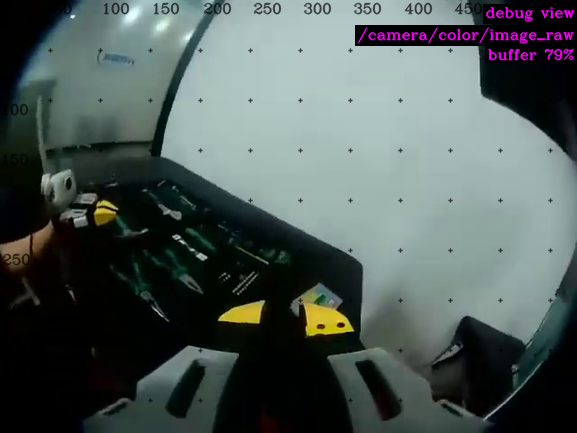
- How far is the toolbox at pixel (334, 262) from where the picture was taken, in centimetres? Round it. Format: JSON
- {"value_cm": 56}
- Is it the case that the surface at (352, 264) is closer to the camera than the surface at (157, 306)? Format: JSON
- {"value": false}
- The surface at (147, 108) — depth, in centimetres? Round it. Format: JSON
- {"value_cm": 73}
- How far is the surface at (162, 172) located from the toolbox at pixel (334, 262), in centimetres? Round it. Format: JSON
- {"value_cm": 78}
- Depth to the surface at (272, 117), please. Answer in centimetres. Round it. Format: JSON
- {"value_cm": 66}
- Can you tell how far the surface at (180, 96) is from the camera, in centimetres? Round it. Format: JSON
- {"value_cm": 80}
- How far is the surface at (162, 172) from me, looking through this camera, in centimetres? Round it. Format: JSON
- {"value_cm": 69}
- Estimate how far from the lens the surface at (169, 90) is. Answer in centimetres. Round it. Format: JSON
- {"value_cm": 78}
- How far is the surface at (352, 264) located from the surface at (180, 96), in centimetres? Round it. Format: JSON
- {"value_cm": 119}
